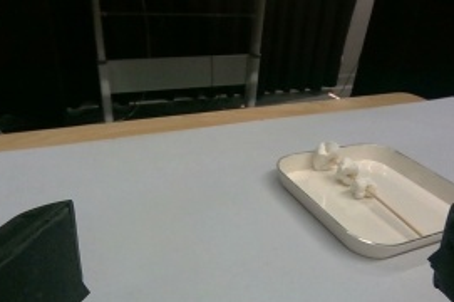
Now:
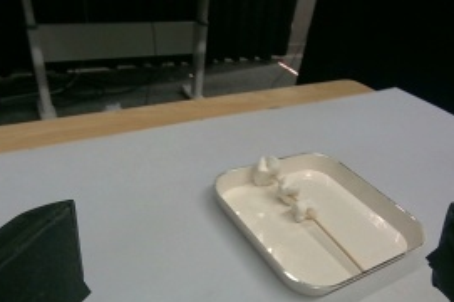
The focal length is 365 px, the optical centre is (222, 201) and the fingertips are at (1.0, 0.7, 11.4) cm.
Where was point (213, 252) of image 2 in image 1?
[278, 219]
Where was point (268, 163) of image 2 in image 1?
[328, 147]
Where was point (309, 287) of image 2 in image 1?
[372, 247]
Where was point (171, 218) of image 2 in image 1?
[238, 193]
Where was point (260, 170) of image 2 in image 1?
[320, 153]
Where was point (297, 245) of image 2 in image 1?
[357, 218]
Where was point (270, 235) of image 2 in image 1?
[331, 208]
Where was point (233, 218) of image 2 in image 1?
[296, 194]
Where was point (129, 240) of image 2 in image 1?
[199, 208]
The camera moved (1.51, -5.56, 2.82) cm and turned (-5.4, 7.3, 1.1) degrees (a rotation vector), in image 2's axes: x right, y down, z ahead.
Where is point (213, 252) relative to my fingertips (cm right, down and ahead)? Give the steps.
In image 1: (278, 219)
Lens distortion: small
Corrected for the turn = (278, 219) rotated by (5.4, -7.3, -1.1) degrees = (231, 184)
Disparity in y = 184 − 252 = -68 px
Pixels from centre = 184 − 201 = -17 px
Depth = (focal length × move down − pixels from centre × move ahead) / disparity = (365 × (-5.56) − (-17) × 2.82) / (-68) = (-2029.4 − (-47.94)) / (-68) = -1981.46 / (-68) = 29.1 cm
Right of the camera = (x − centre x) × depth / focal length = (213 − 222) × 29.1 / 365 = -0.7 cm
Down from the camera = (y − centre y) × depth / focal length = (252 − 201) × 29.1 / 365 = 4.1 cm
Offset = (right, down, depth) − fingertips = (-0.7, 4.1, 29.1) − (1.0, 0.7, 11.4) = (-1.7, 3.4, 17.7) cm
Between the fingers? no
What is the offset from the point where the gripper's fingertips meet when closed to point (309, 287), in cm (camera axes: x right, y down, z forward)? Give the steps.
In image 1: (372, 247)
Lens distortion: small
Corrected for the turn = (372, 247) rotated by (5.4, -7.3, -1.1) degrees = (320, 209)
Disparity in y = 209 − 287 = -78 px
Pixels from centre = 209 − 201 = 8 px
Depth = (focal length × move down − pixels from centre × move ahead) / disparity = (365 × (-5.56) − 8 × 2.82) / (-78) = (-2029.4 − 22.56) / (-78) = -2051.96 / (-78) = 26.3 cm
Right of the camera = (x − centre x) × depth / focal length = (309 − 222) × 26.3 / 365 = 6.3 cm
Down from the camera = (y − centre y) × depth / focal length = (287 − 201) × 26.3 / 365 = 6.2 cm
Offset = (right, down, depth) − fingertips = (6.3, 6.2, 26.3) − (1.0, 0.7, 11.4) = (5.3, 5.5, 14.9) cm
Between the fingers? no
